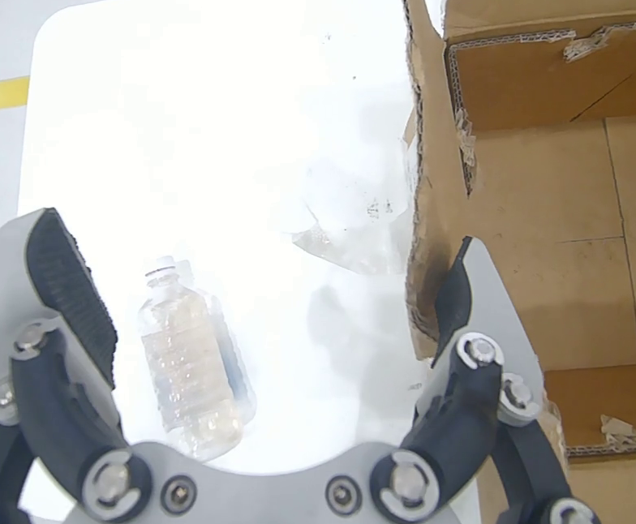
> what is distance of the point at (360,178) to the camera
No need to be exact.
15 in
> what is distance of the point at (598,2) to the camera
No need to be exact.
8 in
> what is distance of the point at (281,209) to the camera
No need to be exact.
15 in
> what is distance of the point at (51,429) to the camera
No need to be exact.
3 in
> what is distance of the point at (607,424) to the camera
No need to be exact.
9 in
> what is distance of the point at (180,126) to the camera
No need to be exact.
16 in
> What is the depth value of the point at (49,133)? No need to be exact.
16 in
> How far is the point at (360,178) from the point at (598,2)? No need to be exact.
9 in
